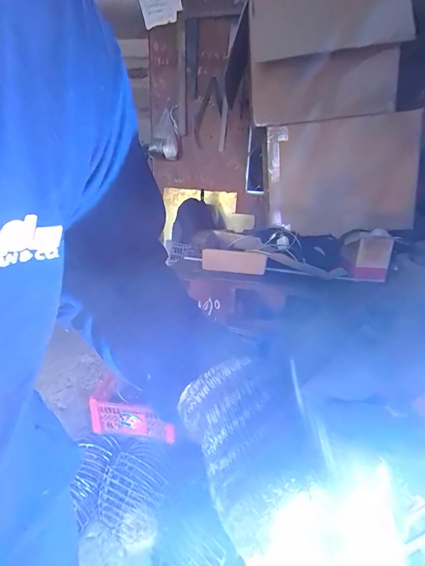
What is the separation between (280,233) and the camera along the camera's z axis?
1.172 meters

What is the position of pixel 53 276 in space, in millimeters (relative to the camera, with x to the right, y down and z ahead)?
(-111, -4, 223)

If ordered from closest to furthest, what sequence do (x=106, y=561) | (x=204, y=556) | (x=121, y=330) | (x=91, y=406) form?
(x=204, y=556) → (x=106, y=561) → (x=91, y=406) → (x=121, y=330)

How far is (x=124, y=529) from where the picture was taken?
95.3cm

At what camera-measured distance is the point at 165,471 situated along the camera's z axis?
1.070 meters

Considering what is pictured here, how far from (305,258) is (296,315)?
0.652ft

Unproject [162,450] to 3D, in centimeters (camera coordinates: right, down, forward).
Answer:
(-17.6, 58.8, 112.2)

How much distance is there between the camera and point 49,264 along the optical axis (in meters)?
0.214

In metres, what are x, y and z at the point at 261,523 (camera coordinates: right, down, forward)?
(0.023, 0.111, 0.148)

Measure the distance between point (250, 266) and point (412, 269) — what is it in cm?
53.0

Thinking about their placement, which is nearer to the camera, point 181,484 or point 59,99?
point 59,99

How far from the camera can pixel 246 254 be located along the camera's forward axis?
1.017 metres

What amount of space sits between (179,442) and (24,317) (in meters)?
1.051

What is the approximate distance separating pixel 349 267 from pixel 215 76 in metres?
1.286

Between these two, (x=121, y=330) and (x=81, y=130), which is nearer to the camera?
(x=81, y=130)

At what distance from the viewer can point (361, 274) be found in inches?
41.84

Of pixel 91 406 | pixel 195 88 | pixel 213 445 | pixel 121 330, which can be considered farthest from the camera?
pixel 195 88

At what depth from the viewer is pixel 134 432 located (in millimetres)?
1167

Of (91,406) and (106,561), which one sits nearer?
(106,561)

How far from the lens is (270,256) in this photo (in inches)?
40.26

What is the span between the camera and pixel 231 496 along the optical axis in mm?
160

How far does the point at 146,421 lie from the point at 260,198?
137.1cm

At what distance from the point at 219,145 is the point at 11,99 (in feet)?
6.169
